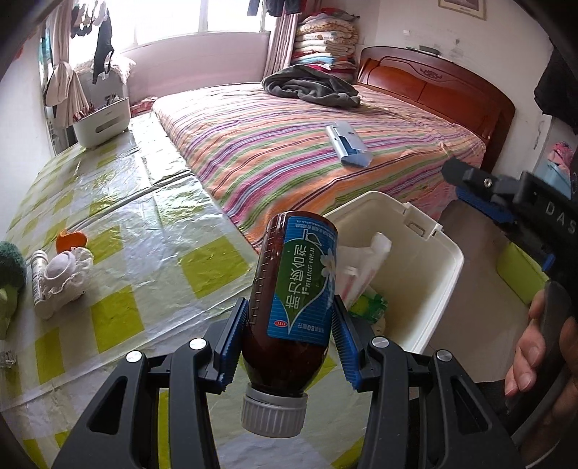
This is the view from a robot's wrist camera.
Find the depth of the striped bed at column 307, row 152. 370 millimeters.
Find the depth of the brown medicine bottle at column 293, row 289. 96 millimeters.
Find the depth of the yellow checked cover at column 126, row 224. 233 millimeters.
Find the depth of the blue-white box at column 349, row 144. 342 millimeters.
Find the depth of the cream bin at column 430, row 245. 269 millimeters.
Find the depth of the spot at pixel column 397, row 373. 59 millimeters.
